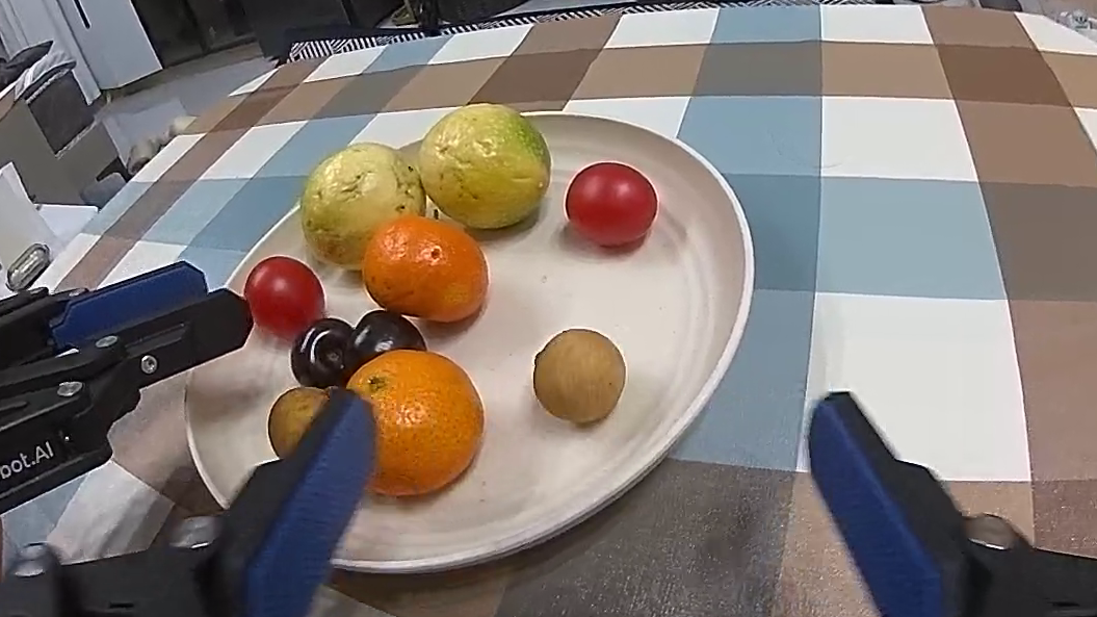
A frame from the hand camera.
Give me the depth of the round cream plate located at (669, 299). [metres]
Its depth is about 0.202 metres.

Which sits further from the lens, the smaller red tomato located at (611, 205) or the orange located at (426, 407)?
The smaller red tomato is more distant.

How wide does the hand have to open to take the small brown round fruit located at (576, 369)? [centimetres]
2.4 centimetres or so.

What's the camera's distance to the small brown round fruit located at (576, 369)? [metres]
0.162 metres.

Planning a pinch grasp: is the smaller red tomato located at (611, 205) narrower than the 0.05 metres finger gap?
yes

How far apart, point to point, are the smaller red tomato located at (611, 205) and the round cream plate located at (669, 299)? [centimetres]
Around 3.7 centimetres.

